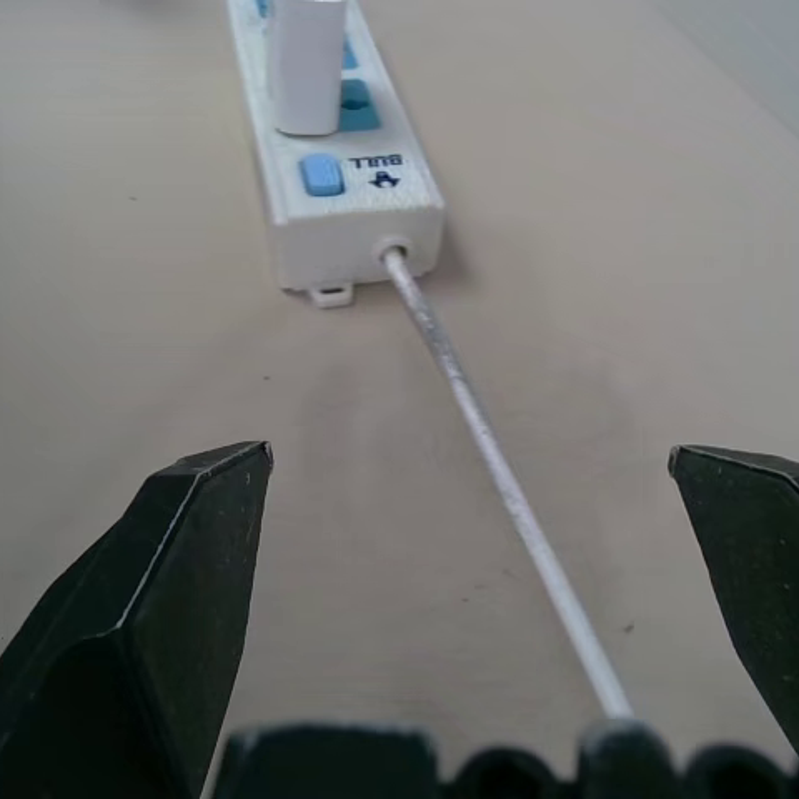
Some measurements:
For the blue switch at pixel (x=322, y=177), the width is 0.014 m.
